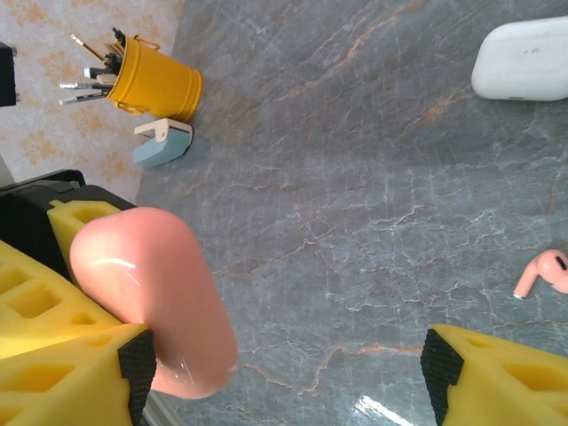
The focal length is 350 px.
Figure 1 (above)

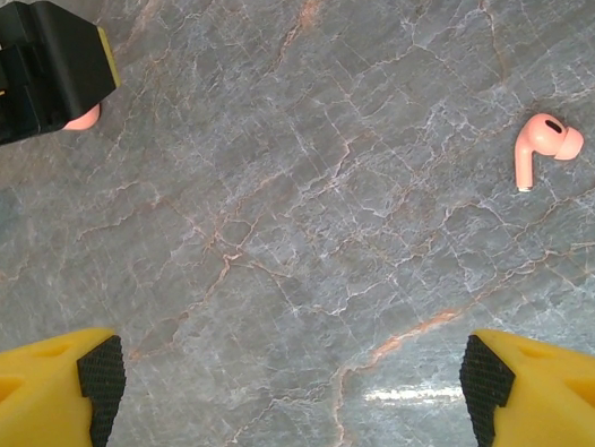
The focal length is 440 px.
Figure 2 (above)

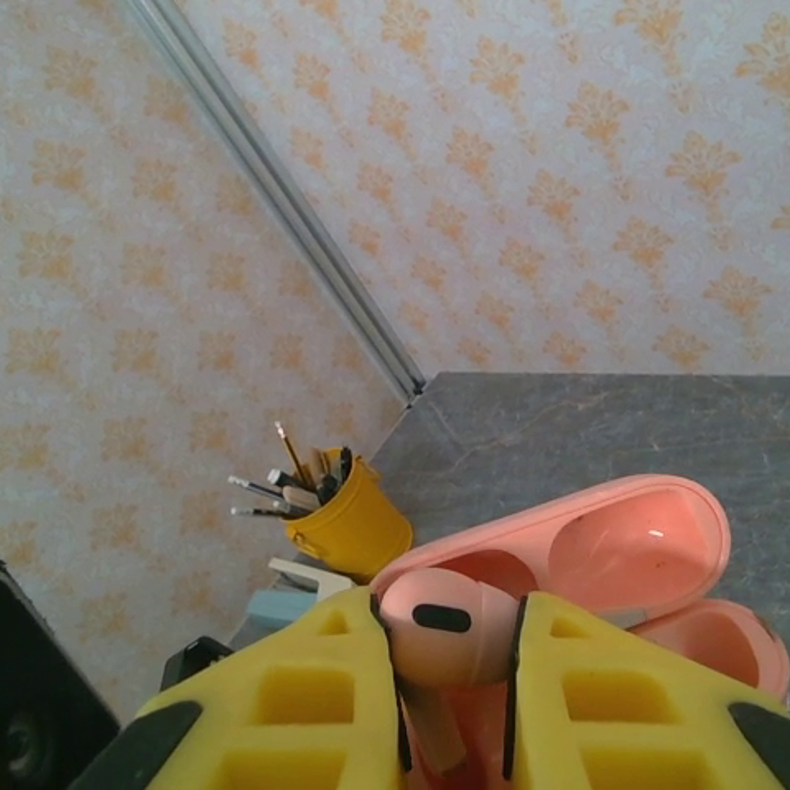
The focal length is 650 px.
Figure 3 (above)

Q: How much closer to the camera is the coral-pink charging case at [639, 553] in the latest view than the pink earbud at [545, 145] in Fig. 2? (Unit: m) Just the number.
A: 0.067
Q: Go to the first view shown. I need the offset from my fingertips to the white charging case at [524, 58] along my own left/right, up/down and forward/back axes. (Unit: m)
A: 0.133 to the right, 0.065 up, 0.143 forward
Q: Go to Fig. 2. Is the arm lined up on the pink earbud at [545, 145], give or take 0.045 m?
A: nope
